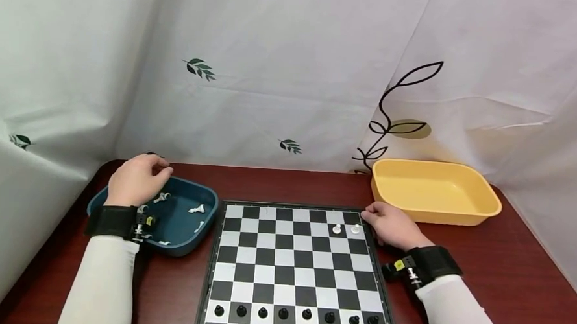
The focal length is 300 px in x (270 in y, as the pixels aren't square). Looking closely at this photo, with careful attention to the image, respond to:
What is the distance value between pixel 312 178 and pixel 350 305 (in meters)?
0.356

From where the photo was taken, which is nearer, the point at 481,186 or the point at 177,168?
the point at 481,186

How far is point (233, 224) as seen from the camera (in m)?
0.611

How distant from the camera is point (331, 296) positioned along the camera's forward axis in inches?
20.54

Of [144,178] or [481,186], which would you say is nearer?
[144,178]

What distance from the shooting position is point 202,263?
0.543 metres

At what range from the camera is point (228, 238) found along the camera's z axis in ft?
1.917

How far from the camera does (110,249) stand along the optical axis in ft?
1.398

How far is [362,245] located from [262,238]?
0.192 meters

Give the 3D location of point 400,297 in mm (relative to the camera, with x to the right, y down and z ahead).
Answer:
(190, 258, 552)

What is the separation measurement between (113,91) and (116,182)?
18.0 cm

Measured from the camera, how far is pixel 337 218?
643 mm

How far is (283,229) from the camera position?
615 millimetres

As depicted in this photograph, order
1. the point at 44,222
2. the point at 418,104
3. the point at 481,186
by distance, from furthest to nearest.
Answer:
the point at 481,186 → the point at 418,104 → the point at 44,222

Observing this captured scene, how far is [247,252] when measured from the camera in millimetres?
570

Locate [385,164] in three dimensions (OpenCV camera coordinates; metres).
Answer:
(0.218, 0.005, 0.717)

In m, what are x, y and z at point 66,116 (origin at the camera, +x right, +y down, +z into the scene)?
(-0.386, -0.087, 0.484)

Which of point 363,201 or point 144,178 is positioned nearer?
point 144,178

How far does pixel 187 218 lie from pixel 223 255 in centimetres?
13.3

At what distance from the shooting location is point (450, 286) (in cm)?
49.5

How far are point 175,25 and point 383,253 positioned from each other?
1.954 feet

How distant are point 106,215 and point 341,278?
16.13 inches

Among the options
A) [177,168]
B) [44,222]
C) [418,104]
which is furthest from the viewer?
[177,168]
